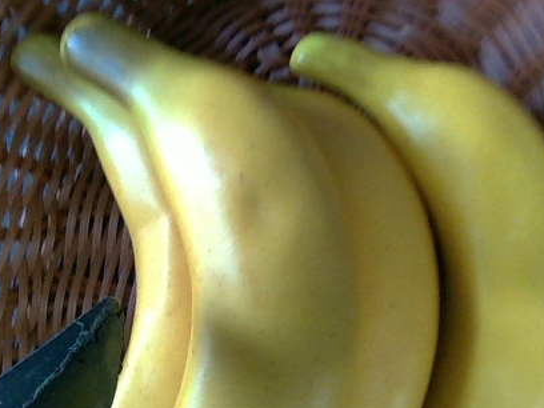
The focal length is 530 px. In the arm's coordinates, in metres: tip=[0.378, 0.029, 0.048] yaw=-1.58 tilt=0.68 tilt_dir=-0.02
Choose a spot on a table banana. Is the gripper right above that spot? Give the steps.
Table banana: pixel (488, 171)
Spot straight below the gripper: (337, 312)
Error right in the picture ~ 0.043 m
Error up in the picture ~ 0.035 m
Picture right, in the arm's axes = (cos(yaw), sin(yaw)) = (cos(-1.58), sin(-1.58)) = (-0.009, -1.000)
Picture up, in the arm's axes = (-sin(yaw), cos(yaw)) = (1.000, -0.009)
Move = error right * picture right + error up * picture up = 0.043 * (-0.009, -1.000) + 0.035 * (1.000, -0.009) = (0.035, -0.043) m
New position = tip + move = (0.378, 0.029) + (0.035, -0.043) = (0.413, -0.014) m
Length of the move = sqrt(0.035**2 + (-0.043)**2) = 0.055 m
Lined up (within 0.02 m)? 0.055 >= 0.02, so no
